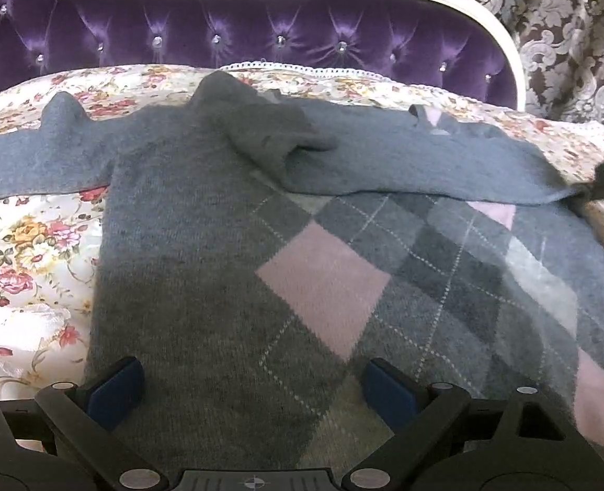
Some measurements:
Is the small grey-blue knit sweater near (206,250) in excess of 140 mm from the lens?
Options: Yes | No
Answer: Yes
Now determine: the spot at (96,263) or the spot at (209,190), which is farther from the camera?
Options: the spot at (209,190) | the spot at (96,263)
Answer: the spot at (209,190)
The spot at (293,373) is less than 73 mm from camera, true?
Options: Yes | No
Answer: No
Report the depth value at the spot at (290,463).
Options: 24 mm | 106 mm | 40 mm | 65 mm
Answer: 106 mm
